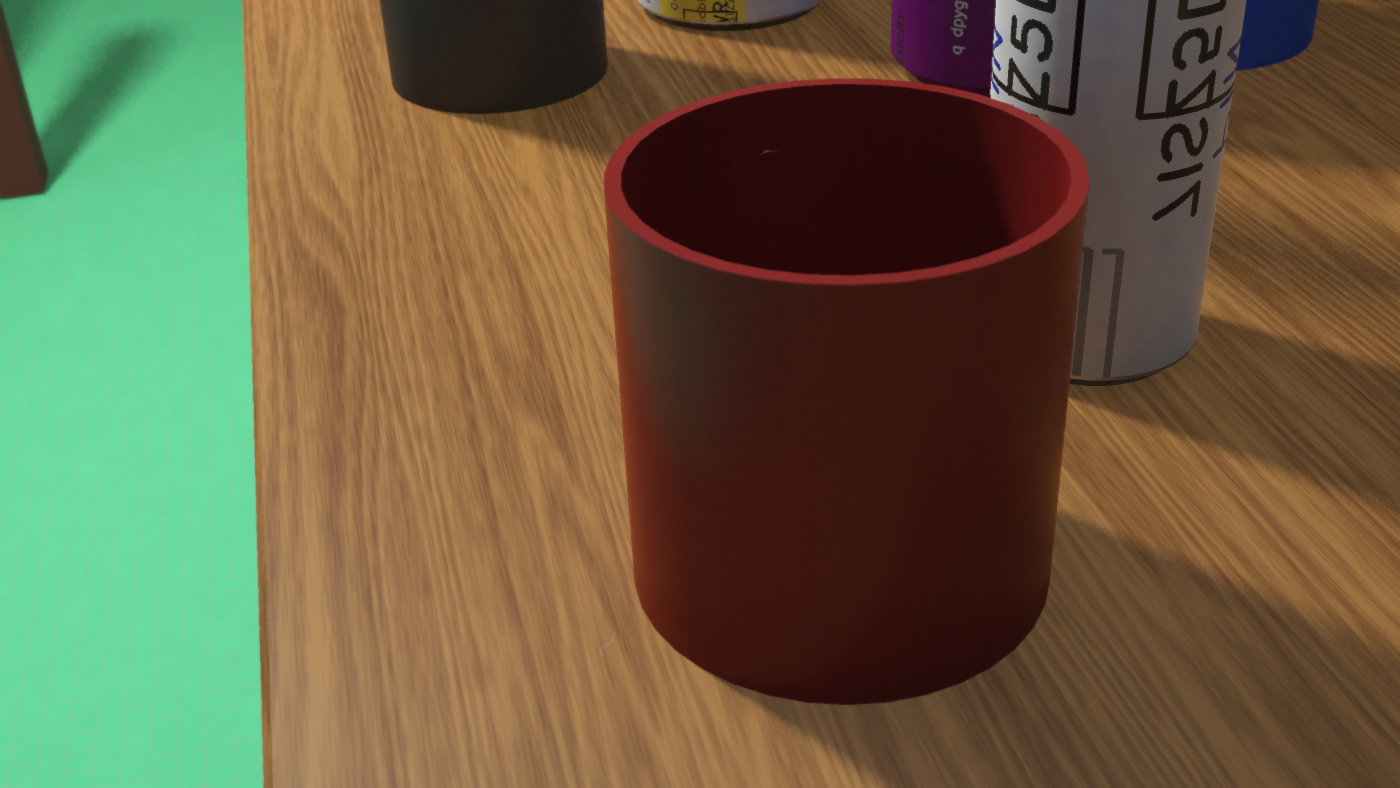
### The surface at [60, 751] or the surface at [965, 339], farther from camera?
the surface at [60, 751]

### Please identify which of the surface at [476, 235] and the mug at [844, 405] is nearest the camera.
the mug at [844, 405]

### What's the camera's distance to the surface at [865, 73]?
0.555 metres

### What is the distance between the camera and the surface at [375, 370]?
0.402 metres

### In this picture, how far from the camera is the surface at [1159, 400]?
0.377 metres

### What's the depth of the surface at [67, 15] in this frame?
2.628 metres

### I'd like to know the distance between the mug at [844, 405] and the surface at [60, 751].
1.105 metres

